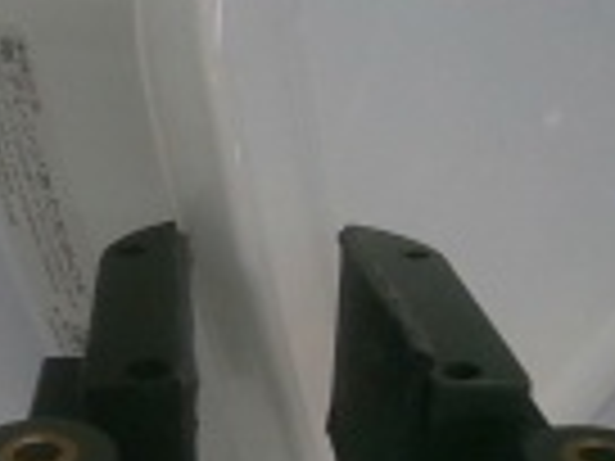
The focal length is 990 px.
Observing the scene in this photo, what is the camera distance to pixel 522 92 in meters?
0.157

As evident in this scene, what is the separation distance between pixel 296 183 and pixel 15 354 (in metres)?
0.081

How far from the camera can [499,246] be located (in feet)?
0.532

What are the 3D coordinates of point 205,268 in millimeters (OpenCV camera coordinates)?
(-12, 5, 114)

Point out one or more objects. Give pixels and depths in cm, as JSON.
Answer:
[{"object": "container", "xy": [418, 88], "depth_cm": 13.8}]

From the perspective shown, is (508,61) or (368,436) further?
(508,61)

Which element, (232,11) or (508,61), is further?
(508,61)

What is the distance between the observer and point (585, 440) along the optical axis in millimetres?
77

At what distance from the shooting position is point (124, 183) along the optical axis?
0.128 m

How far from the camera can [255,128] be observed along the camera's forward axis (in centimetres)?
10.9

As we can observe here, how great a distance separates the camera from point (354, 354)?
0.328ft

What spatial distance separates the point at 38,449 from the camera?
7.1cm

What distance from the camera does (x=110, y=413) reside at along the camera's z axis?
0.078 m

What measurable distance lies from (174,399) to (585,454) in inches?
1.27

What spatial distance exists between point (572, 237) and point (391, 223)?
49 millimetres

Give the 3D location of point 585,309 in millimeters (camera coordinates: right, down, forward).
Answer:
(48, 14, 178)

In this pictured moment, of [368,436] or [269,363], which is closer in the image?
[368,436]

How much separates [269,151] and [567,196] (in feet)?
0.254
